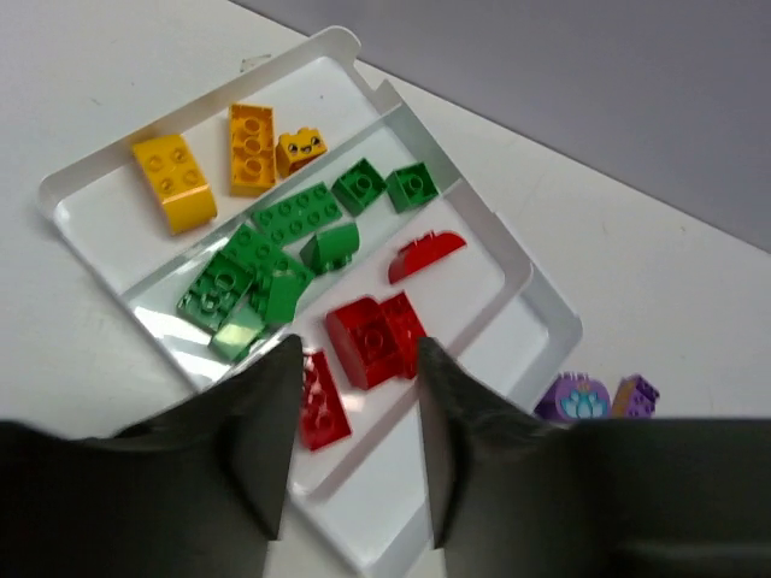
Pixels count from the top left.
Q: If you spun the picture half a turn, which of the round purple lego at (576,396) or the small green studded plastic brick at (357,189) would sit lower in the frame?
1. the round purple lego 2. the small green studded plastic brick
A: 2. the small green studded plastic brick
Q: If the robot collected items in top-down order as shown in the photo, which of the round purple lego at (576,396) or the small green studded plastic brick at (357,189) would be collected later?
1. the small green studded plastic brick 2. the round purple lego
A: 2. the round purple lego
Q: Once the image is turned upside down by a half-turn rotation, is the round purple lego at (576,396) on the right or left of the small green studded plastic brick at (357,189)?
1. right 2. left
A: 2. left
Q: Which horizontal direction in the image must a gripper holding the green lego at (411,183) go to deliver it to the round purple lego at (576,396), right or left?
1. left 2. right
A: 2. right
